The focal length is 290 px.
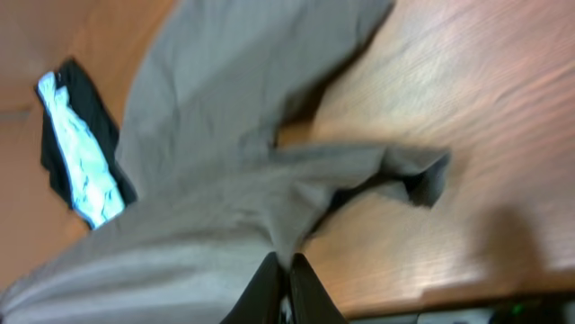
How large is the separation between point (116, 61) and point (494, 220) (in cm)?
71.1

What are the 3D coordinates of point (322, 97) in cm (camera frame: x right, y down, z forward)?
(4.9, -8.3, 38.6)

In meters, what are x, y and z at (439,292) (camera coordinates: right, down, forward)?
(0.175, 0.149, 0.327)

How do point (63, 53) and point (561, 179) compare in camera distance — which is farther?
point (63, 53)

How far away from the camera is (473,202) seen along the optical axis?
1.035 ft

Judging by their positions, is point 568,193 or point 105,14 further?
point 105,14

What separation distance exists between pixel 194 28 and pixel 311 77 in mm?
227

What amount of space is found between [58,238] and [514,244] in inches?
44.16

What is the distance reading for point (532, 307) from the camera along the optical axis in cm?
28.6

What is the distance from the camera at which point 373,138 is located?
35.9 cm

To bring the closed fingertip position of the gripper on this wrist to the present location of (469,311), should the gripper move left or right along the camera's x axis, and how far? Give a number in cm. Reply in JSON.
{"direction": "right", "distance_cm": 18.2}

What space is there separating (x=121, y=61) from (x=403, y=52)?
0.554m

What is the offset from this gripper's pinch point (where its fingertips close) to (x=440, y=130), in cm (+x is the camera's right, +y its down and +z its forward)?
(17.2, -6.9, 22.5)

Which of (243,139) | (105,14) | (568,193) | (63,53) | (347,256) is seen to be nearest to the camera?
(568,193)

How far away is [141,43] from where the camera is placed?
56.0 centimetres

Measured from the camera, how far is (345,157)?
35.4 cm

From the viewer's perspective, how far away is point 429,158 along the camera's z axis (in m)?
0.324

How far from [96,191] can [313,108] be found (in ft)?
1.821

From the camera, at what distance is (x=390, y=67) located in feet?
1.104

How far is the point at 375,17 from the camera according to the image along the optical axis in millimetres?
336

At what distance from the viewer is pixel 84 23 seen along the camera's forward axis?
2.139 feet

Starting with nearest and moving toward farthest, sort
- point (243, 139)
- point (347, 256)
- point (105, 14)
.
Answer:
point (347, 256) → point (243, 139) → point (105, 14)

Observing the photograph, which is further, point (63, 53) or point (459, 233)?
point (63, 53)

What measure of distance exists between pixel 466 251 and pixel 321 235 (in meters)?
0.180

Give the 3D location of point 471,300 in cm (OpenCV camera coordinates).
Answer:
(19.2, 14.3, 29.7)

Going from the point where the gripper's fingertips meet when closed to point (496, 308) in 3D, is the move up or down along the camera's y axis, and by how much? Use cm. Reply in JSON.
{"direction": "down", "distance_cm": 10.6}

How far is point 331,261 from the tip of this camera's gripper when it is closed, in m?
0.348
